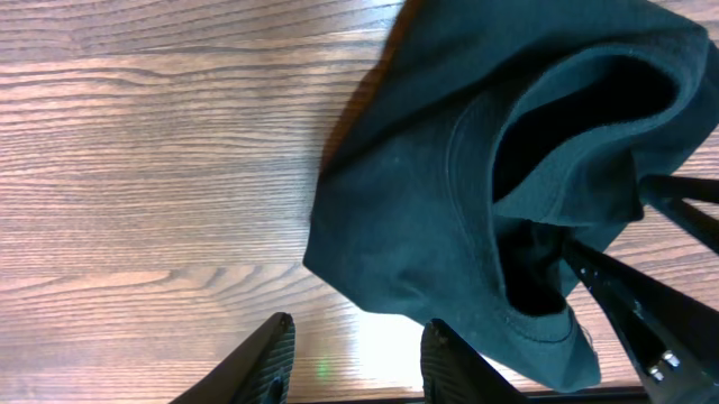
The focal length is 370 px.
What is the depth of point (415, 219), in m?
0.19
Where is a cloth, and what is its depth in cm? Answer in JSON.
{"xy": [545, 101], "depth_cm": 18.6}
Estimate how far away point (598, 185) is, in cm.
19.9
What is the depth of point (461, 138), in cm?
15.8
